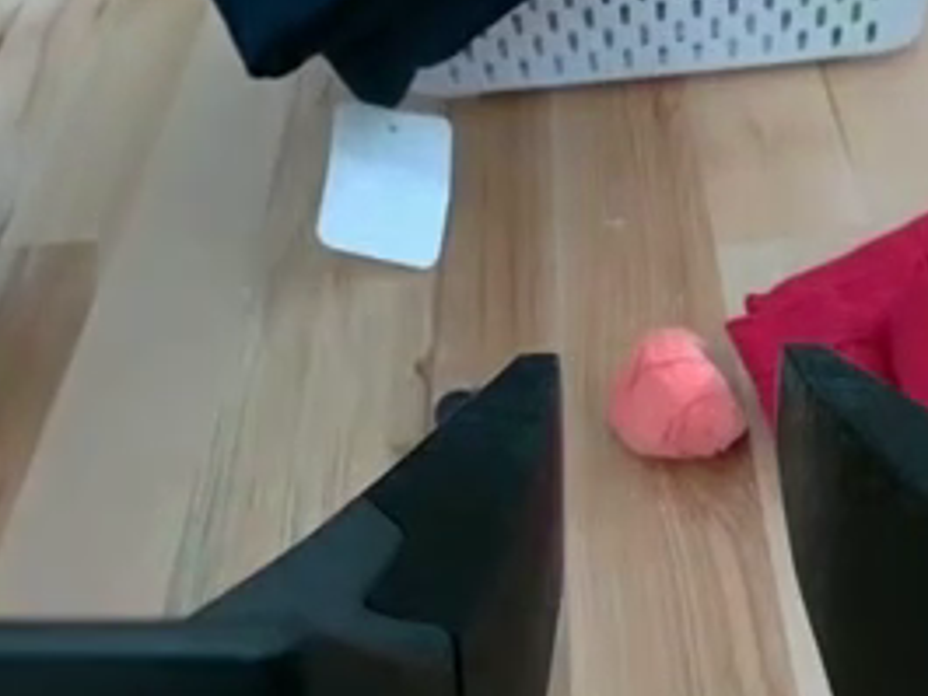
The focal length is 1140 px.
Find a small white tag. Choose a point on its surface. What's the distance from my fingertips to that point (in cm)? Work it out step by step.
Where the fingertips would meet: pixel (661, 399), depth: about 11.0 cm
Small white tag: pixel (386, 194), depth: about 32.3 cm
Forward = object depth - fingertip depth = 32.3 - 11.0 = 21.3 cm
Right of the fingertips: about -5.8 cm
Down from the fingertips: about -2.1 cm
Distance = sqrt(forward^2 + right^2 + down^2) = sqrt(21.3^2 + (-5.8)^2 + (-2.1)^2) = 22.2 cm
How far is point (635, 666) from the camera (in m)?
0.228
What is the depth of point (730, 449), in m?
0.264
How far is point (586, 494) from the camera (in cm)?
25.9
